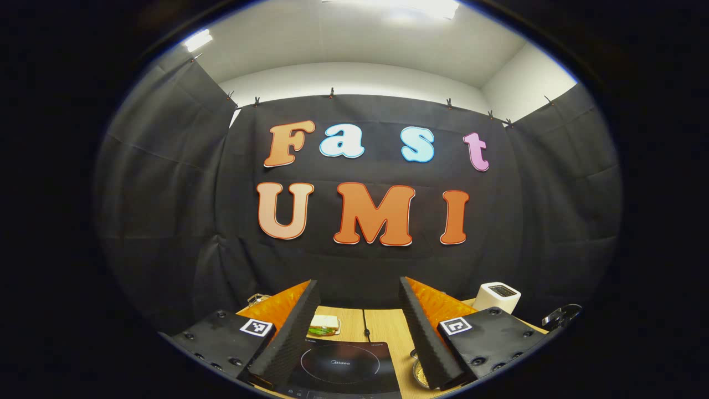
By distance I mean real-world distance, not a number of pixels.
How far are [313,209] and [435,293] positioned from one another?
0.682 m

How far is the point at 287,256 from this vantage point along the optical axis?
0.708 metres

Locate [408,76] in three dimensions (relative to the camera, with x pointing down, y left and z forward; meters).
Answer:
(-1.513, -0.586, 1.353)

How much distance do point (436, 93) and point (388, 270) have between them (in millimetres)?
1787

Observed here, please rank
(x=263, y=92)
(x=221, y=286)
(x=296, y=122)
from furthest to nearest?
(x=263, y=92) → (x=296, y=122) → (x=221, y=286)

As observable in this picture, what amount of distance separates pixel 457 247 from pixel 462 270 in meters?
0.147

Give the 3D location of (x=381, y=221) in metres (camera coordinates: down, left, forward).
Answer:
(0.099, -0.114, 0.702)

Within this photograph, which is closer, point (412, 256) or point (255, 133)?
point (412, 256)

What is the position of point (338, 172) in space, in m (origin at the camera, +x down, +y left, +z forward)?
(-0.143, 0.071, 0.776)

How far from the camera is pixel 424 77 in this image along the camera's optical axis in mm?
1323

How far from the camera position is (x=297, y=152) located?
82.5 centimetres

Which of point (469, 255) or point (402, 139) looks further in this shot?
point (402, 139)

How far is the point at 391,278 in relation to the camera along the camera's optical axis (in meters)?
0.674

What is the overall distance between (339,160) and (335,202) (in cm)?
22.8

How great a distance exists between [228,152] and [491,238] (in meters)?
1.544

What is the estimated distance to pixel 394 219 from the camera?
70.0cm

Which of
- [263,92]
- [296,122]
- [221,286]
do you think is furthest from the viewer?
[263,92]

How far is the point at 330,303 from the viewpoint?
2.245 feet

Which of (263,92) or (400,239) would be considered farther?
(263,92)

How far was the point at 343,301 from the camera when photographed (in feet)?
2.237

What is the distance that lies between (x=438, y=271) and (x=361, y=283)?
1.157ft

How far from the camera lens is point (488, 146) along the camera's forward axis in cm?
75.9

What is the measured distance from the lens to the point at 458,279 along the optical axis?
65.7 centimetres
